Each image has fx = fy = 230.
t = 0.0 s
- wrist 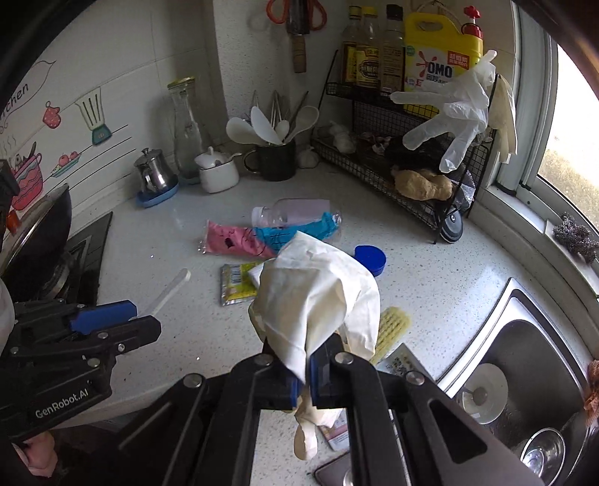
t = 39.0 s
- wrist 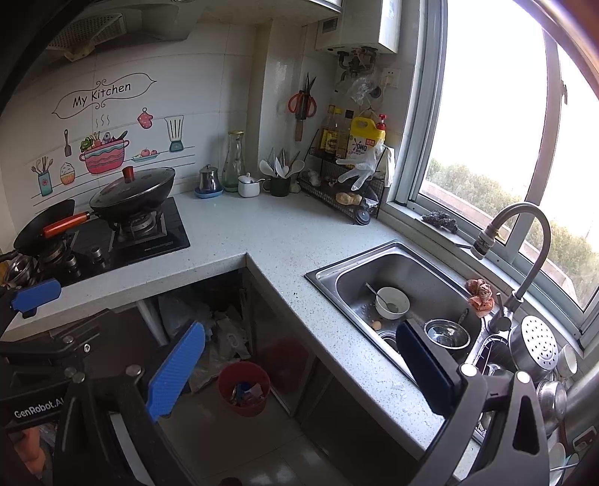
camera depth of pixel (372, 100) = 693 millimetres
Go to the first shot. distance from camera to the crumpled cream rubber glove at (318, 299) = 88 millimetres
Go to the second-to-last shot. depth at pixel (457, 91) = 192 millimetres
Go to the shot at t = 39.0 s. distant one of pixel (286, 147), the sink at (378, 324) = Pixel (286, 147)
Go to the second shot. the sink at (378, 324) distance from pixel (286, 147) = 808 millimetres
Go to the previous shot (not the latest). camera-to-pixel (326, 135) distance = 487 millimetres
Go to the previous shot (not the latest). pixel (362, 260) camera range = 292 millimetres
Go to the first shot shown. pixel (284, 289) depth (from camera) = 90 millimetres
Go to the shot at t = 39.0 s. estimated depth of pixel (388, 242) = 747 millimetres
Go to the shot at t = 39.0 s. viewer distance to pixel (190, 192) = 920 millimetres
